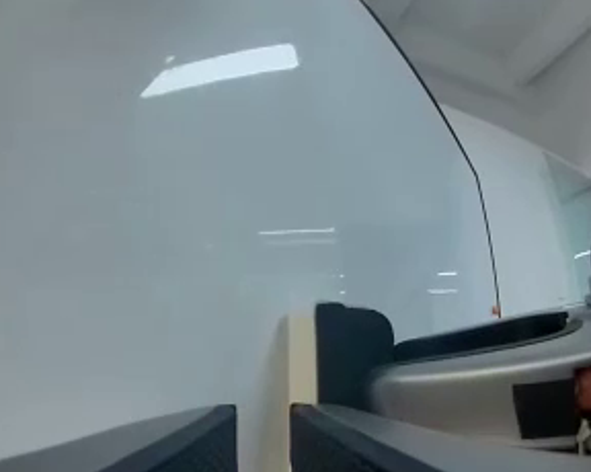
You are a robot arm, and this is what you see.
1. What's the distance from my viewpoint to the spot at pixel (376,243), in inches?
Looks like 10.7 inches.
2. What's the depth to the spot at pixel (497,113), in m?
The depth is 2.206 metres.
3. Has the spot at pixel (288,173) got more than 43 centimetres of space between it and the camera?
No.
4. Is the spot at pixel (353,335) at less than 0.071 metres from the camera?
No.
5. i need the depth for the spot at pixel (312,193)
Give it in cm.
About 21.3 centimetres from the camera.
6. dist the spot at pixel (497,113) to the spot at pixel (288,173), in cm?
About 276.8 centimetres.
